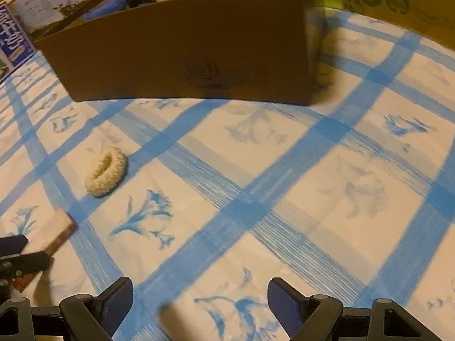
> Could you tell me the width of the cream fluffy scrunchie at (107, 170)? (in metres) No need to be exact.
About 0.05 metres.
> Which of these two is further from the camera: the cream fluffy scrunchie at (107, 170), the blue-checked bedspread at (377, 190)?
The cream fluffy scrunchie.
